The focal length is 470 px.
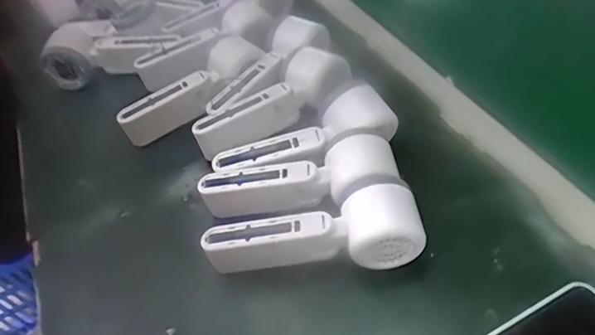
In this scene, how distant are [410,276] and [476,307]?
5.2 cm

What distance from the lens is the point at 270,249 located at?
37.4 cm

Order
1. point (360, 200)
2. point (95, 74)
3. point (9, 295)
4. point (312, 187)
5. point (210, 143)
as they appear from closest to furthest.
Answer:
1. point (360, 200)
2. point (312, 187)
3. point (210, 143)
4. point (95, 74)
5. point (9, 295)

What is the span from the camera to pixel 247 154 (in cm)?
42.7

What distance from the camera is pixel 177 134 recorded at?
20.68 inches

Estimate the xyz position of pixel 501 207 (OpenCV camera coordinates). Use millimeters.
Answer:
(167, 33, 386)

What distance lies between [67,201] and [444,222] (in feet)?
1.238

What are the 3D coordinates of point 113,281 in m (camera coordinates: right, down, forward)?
(-0.158, 0.097, 0.403)

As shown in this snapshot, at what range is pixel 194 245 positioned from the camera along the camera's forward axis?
419 mm

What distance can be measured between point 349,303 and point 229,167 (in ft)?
0.511

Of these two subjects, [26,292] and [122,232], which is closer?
[122,232]

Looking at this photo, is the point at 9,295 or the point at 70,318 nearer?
the point at 70,318

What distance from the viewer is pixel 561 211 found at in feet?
1.253

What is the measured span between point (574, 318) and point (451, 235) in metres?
0.101

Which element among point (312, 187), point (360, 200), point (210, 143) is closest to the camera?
point (360, 200)

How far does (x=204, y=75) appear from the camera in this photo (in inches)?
19.53

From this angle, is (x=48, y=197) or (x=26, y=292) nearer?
(x=48, y=197)

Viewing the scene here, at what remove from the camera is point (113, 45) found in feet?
1.837

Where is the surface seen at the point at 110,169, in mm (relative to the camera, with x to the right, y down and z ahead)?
(-200, 2, 504)

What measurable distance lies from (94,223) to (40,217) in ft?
0.293

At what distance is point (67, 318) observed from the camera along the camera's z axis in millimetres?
378

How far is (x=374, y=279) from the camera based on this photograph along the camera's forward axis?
1.232ft

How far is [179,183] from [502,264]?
29.4 cm
